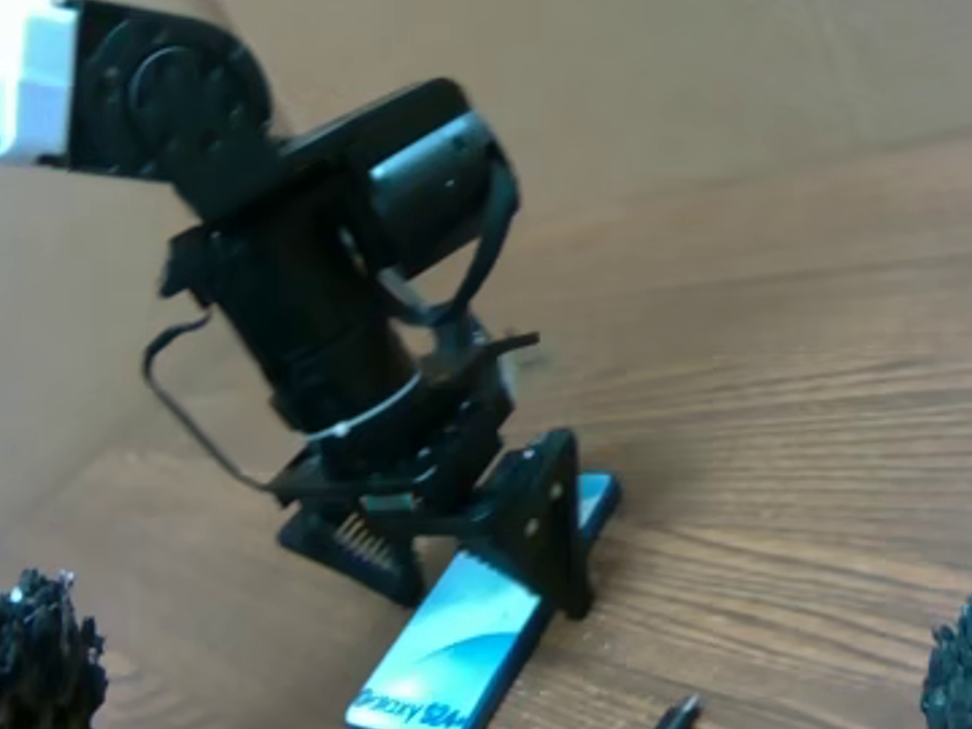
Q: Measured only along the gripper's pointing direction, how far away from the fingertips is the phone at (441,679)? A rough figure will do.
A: 20cm
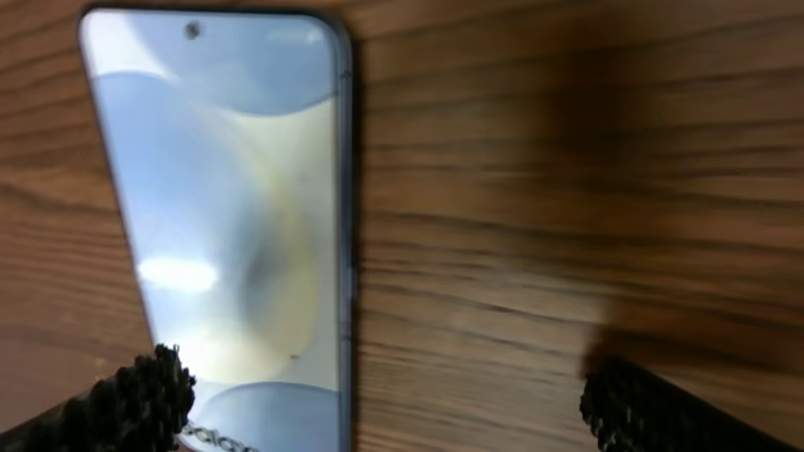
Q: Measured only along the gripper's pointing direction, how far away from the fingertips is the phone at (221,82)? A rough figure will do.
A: 3cm
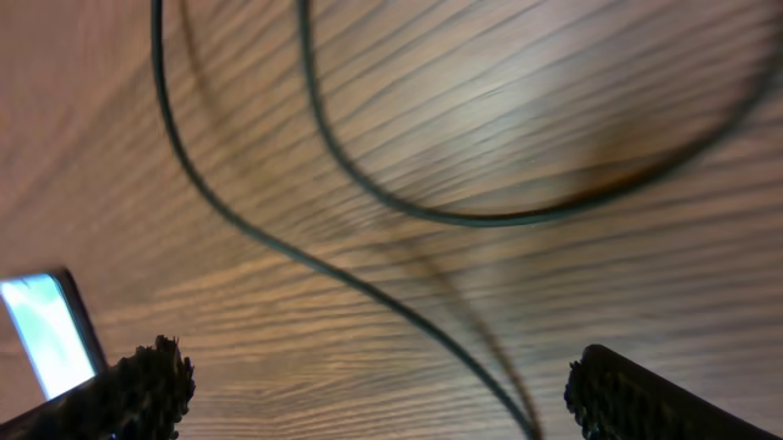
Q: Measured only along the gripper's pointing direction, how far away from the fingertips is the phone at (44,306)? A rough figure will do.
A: 15cm
